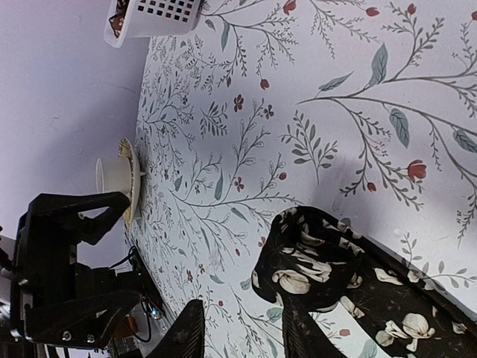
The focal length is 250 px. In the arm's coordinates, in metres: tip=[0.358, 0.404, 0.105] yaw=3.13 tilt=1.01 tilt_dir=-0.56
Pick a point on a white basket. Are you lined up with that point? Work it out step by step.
White basket: at (150, 18)
Where the gripper would land, going straight down: (309, 280)
Gap right in the picture ≈ -0.194 m
Gap up in the picture ≈ 0.255 m
Picture right, in the arm's axes = (cos(yaw), sin(yaw)) = (cos(3.13), sin(3.13)) = (-1.000, 0.012)
Picture up, in the arm's axes = (-sin(yaw), cos(yaw)) = (-0.012, -1.000)
Move = gap right * picture right + gap up * picture up = -0.194 * (-1.000, 0.012) + 0.255 * (-0.012, -1.000) = (0.191, -0.257) m
New position = tip + move = (0.358, 0.404) + (0.191, -0.257) = (0.549, 0.147) m
Distance to move = sqrt(0.191^2 + (-0.257)^2) = 0.320 m
Lined up (within 0.02 m)? 0.320 >= 0.02, so no
